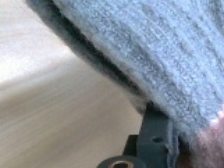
From the camera, how far is the spot at (74, 71)?
Answer:
Seen from the camera, the spot at (74, 71) lies at a depth of 8.4 inches.
From the camera, how far is the spot at (223, 145)?
Answer:
Seen from the camera, the spot at (223, 145) lies at a depth of 3.3 inches.
From the camera, how far is the spot at (11, 11)?
Answer:
Seen from the camera, the spot at (11, 11) lies at a depth of 8.3 inches.
From the camera, how far is the spot at (175, 157)?
Answer:
Seen from the camera, the spot at (175, 157) lies at a depth of 3.2 inches.
From the camera, how far is the spot at (212, 106)?
Answer:
Seen from the camera, the spot at (212, 106) lies at a depth of 3.4 inches.
From the camera, how far is the spot at (162, 38)?
Answer:
Seen from the camera, the spot at (162, 38) lies at a depth of 3.5 inches.
Camera distance of the spot at (118, 162)?
Answer:
In camera coordinates, the spot at (118, 162) has a depth of 2.8 inches.
